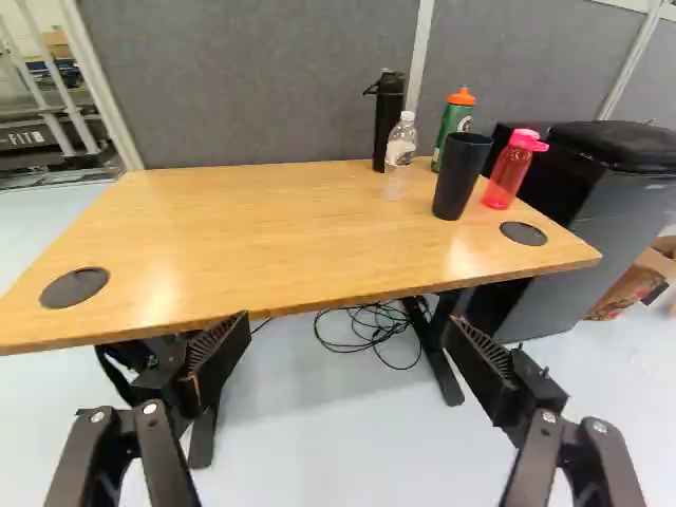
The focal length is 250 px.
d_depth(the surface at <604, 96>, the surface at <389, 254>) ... 44.2 cm.
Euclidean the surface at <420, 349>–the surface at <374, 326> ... 21.9 cm.
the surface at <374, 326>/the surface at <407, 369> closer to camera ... The surface at <407, 369>.
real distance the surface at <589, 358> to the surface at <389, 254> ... 116.3 cm.
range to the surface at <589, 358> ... 102.4 cm.
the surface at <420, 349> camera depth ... 106.6 cm.
